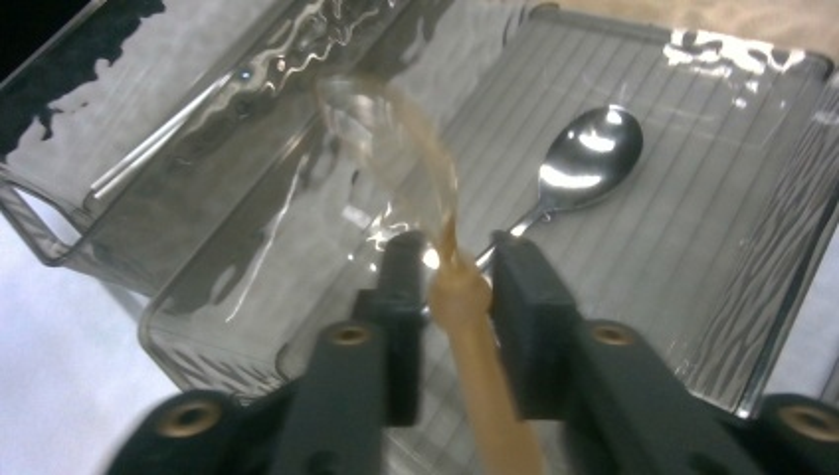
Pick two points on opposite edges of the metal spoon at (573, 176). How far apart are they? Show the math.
Actual size: about 2.9 cm
Edges: (548, 151), (596, 198)
Apparent size = sqrt((596 - 548)^2 + (198 - 151)^2) = 67 px
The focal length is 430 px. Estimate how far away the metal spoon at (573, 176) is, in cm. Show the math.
Distance from the camera = focal length * actual size / apparent size = 430 * 2.9 / 67 = 18.6 cm
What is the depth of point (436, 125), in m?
0.23
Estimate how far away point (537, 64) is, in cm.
23.8
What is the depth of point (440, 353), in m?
0.18
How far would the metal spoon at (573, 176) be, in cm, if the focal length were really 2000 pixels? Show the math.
Distance from the camera = focal length * actual size / apparent size = 2000 * 2.9 / 67 = 86.6 cm
